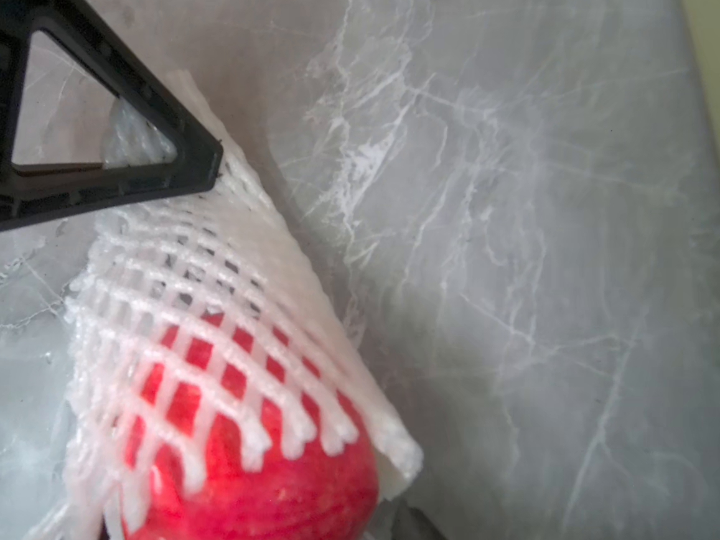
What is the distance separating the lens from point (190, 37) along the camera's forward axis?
0.182 metres

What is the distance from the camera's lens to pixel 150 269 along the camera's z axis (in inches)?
4.21

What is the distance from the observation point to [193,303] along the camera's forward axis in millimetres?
99

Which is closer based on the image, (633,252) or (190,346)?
(190,346)

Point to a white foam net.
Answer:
(204,290)

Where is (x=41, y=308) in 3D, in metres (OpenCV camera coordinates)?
(-0.137, 0.015, 0.153)

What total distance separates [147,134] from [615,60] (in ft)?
0.480

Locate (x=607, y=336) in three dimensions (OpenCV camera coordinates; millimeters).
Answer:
(65, 18, 135)

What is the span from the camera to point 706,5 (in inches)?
5.59

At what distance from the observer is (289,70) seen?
17.1cm

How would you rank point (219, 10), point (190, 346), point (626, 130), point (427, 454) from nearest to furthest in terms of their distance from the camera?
point (190, 346) → point (427, 454) → point (626, 130) → point (219, 10)

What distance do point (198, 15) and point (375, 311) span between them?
150mm

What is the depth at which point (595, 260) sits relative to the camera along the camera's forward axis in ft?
0.462

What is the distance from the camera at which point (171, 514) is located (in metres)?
0.071

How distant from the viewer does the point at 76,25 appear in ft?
0.290

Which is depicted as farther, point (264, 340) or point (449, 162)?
point (449, 162)

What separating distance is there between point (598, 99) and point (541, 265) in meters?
0.052

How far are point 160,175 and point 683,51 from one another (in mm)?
159
